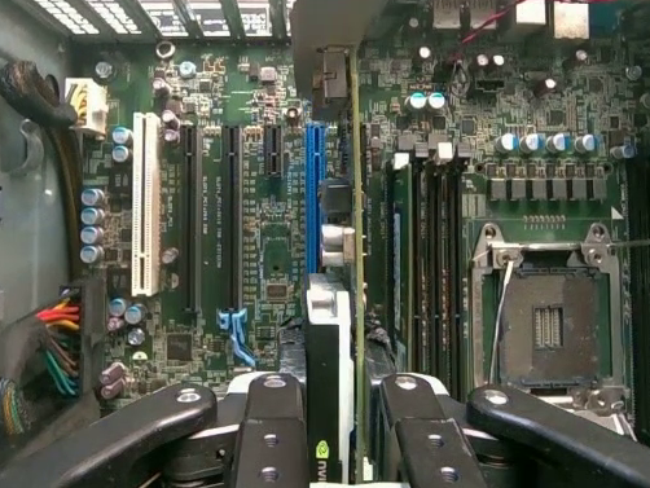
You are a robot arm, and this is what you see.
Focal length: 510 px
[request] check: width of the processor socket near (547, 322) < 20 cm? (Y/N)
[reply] Y
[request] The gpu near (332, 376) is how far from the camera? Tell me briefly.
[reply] Its depth is about 12.1 cm.
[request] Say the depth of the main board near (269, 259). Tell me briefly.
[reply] Maybe 25.2 cm.
